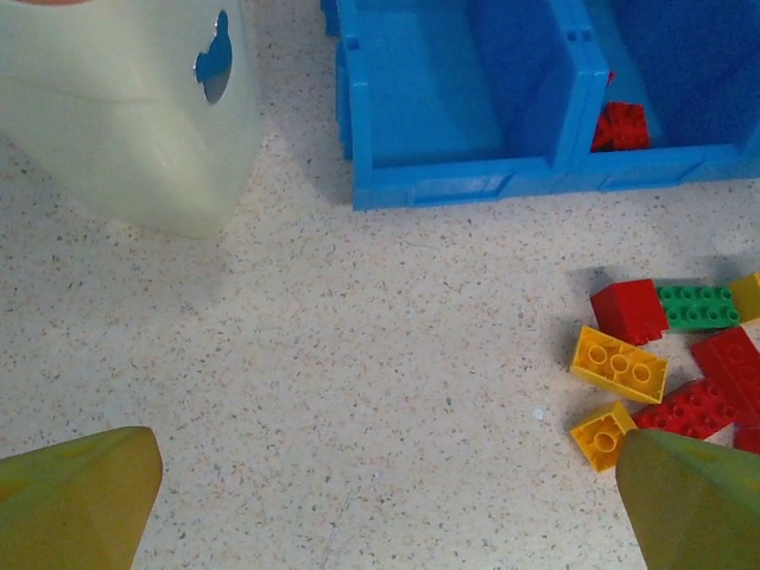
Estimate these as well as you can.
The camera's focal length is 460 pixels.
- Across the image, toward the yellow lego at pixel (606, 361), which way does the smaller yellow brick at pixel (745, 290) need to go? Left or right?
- left
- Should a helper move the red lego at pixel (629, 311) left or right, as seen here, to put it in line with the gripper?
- left
